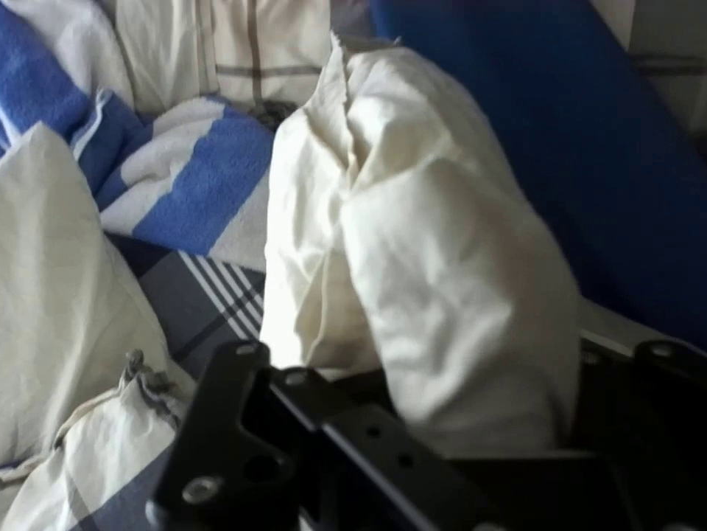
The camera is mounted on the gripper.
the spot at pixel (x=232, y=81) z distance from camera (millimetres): 529
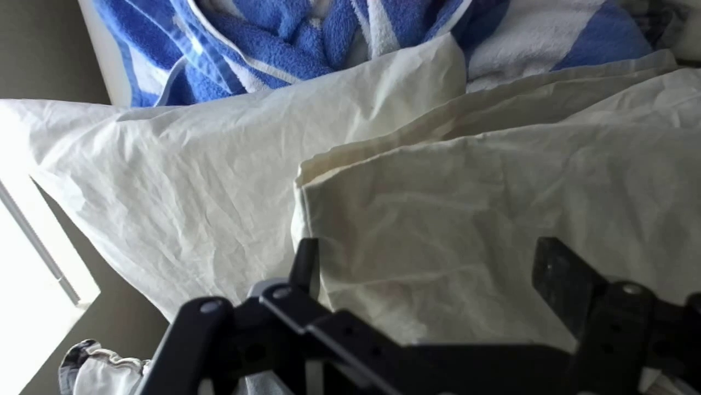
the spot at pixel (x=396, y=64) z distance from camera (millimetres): 256
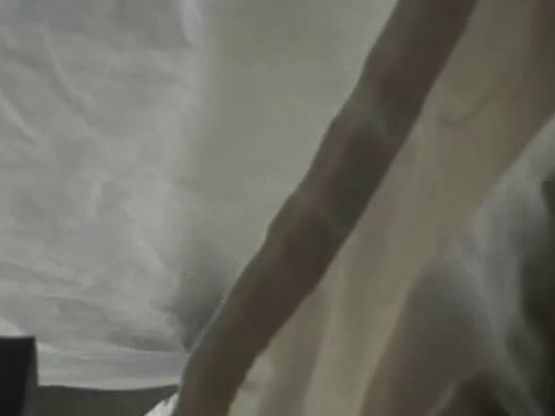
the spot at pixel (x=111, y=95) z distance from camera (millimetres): 200
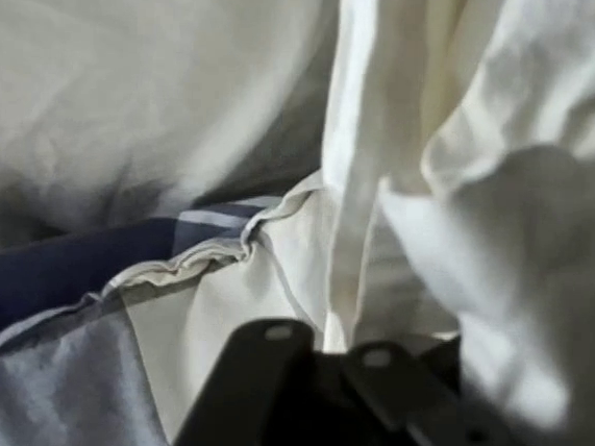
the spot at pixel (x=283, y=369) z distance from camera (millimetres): 117
